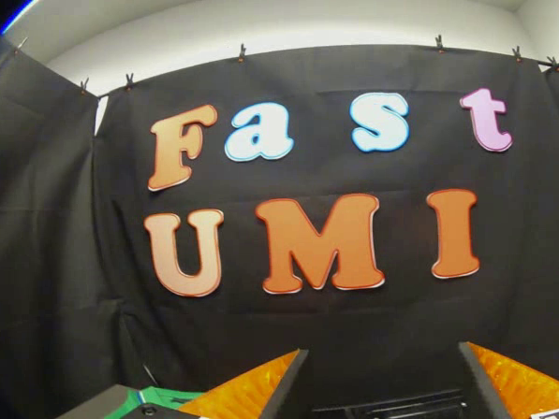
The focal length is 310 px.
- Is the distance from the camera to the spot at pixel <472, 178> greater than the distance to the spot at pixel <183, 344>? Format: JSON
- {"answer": false}
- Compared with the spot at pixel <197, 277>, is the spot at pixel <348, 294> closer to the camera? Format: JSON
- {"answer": true}
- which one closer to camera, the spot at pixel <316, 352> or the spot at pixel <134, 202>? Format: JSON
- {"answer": "spot at pixel <316, 352>"}
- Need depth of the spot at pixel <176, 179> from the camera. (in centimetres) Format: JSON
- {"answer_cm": 112.6}
